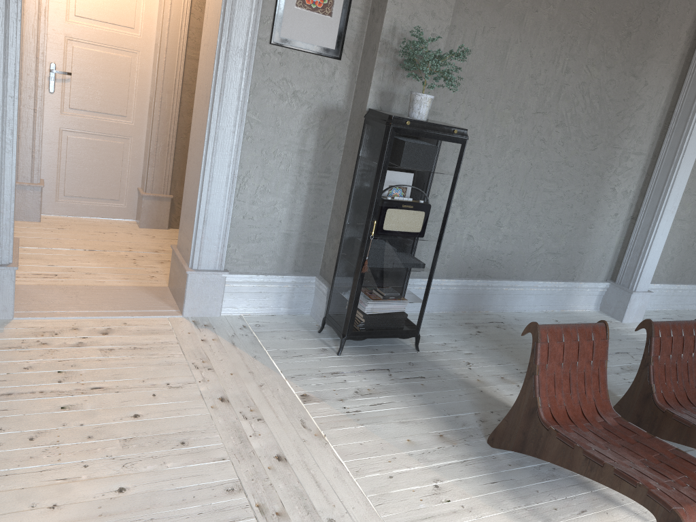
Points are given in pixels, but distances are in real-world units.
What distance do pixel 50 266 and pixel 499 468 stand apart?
3167 millimetres

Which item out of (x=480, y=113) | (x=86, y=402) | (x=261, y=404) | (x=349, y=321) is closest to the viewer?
(x=86, y=402)

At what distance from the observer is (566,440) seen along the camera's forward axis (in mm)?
2647

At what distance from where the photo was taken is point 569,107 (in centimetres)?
470

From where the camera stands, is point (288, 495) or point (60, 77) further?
point (60, 77)

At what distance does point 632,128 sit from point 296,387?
3.69 m

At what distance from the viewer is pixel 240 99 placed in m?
3.47

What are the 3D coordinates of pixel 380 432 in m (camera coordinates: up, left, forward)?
(-0.85, -0.03, 2.98)

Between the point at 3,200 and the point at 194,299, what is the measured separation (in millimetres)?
1158

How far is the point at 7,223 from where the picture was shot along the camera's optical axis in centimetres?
314

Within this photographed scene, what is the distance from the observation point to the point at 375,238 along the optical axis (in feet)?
11.5

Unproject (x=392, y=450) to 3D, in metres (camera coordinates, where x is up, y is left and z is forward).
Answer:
(-0.90, -0.09, 2.85)

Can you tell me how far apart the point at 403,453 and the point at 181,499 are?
105 cm

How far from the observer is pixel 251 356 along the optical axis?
3449 millimetres

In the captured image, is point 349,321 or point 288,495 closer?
point 288,495

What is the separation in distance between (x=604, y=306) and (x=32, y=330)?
4702mm

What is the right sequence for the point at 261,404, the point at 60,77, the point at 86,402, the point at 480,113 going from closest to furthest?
the point at 86,402, the point at 261,404, the point at 480,113, the point at 60,77

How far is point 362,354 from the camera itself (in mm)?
3772

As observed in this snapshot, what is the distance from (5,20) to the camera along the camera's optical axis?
2830 mm

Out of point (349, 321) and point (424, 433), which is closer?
point (424, 433)

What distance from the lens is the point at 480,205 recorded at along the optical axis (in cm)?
462

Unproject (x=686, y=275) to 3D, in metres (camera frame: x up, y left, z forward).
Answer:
(-0.15, -3.25, 6.27)

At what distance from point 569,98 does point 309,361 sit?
2.88 metres
